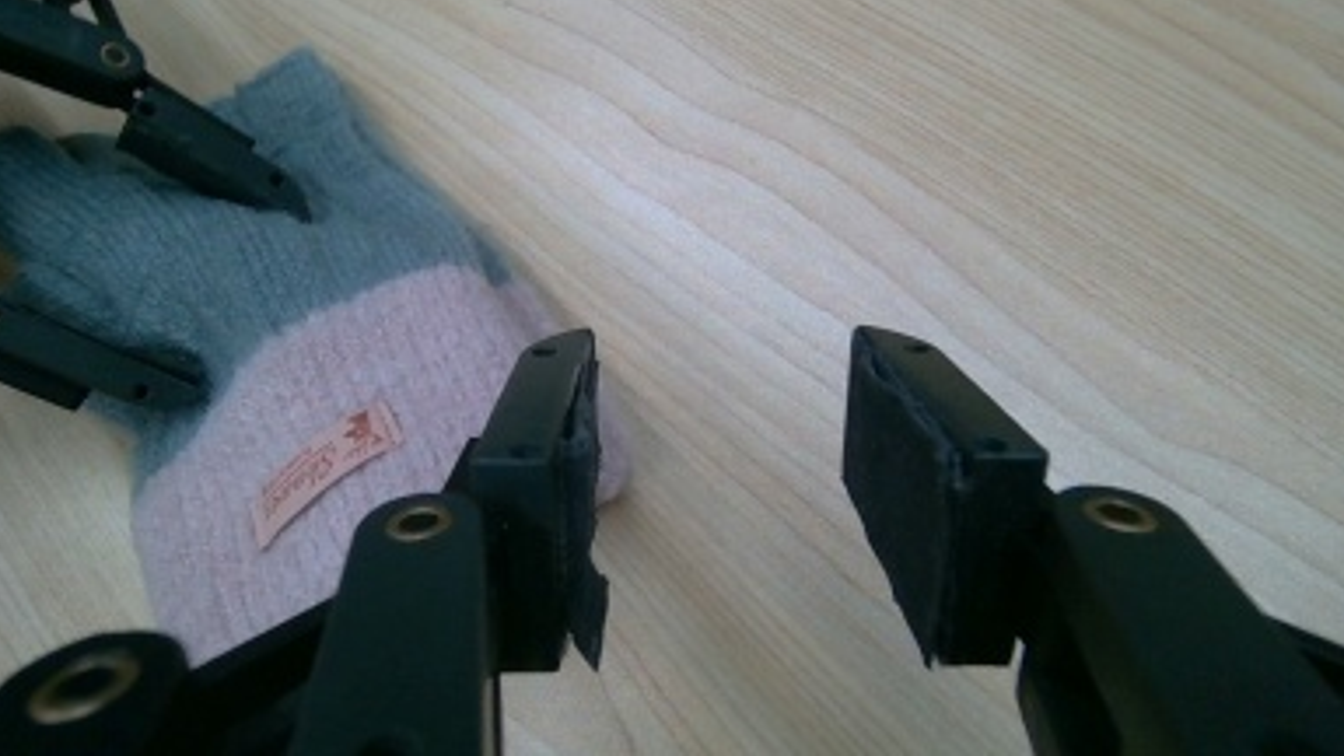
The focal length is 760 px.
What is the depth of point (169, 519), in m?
0.159
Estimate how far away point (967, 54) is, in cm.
20.5
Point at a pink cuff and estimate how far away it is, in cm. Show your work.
Position in the image: (323, 477)
Edges: (153, 608), (487, 284)
Apparent span = sqrt((487 - 153)^2 + (608 - 284)^2) = 465 px
True span: about 9.3 cm
Depth = focal length * true span / apparent span = 760 * 9.3 / 465 = 15.2 cm
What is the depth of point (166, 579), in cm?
15.0
